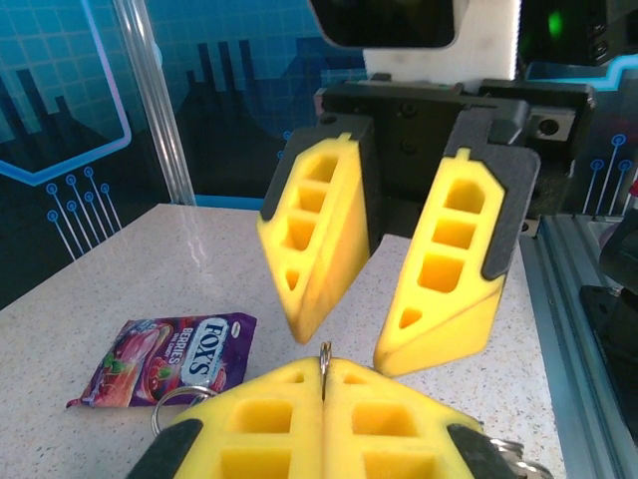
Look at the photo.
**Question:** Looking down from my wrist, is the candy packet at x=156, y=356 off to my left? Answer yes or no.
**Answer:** Yes.

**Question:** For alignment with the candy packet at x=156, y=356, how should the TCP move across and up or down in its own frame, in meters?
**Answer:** 0.176 meters to the left; 0.220 meters down.

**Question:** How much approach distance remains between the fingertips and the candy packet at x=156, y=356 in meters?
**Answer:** 0.233 meters.

